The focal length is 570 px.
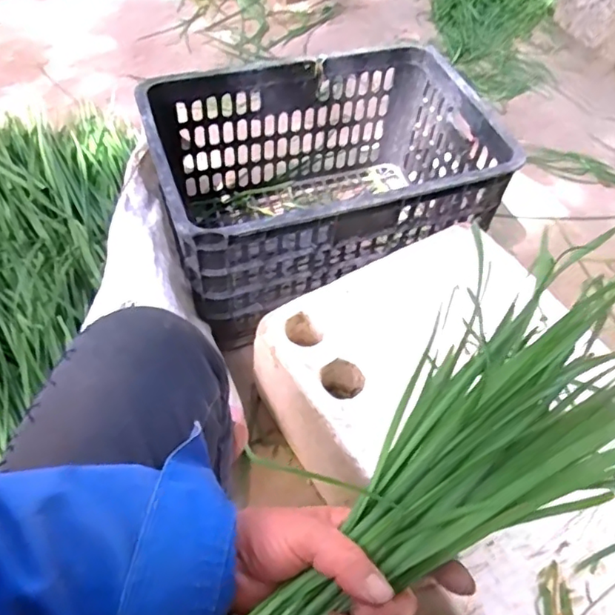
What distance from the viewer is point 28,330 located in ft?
2.36

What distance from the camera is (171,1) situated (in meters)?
1.47

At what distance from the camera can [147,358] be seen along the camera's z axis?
1.365 feet

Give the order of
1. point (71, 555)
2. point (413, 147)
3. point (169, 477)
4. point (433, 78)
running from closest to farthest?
point (71, 555) < point (169, 477) < point (433, 78) < point (413, 147)

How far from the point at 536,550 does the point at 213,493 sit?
0.38 m

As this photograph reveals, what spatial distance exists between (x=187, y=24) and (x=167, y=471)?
4.425 ft

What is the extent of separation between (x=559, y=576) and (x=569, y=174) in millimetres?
858

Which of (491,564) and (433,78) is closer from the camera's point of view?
(491,564)

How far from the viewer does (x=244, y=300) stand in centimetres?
80.7

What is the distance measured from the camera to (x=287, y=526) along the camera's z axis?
33.8 cm

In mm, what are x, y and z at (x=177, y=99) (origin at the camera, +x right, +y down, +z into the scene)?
(-198, -316, 868)

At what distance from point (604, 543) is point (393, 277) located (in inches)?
14.96

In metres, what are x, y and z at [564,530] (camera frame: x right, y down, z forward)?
(0.259, 0.225, 0.574)

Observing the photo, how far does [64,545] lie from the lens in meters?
0.31

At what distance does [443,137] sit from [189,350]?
0.68 meters

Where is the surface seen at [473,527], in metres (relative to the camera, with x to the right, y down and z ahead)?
(0.096, 0.127, 0.329)

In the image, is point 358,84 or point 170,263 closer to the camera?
point 170,263

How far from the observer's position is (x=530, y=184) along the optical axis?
44.24 inches

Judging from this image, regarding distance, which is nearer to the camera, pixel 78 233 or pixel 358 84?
pixel 78 233

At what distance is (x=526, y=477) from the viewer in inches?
13.06

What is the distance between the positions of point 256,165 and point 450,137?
0.34m

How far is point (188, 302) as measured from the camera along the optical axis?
0.76 meters

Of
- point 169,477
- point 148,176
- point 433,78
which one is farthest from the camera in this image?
point 433,78
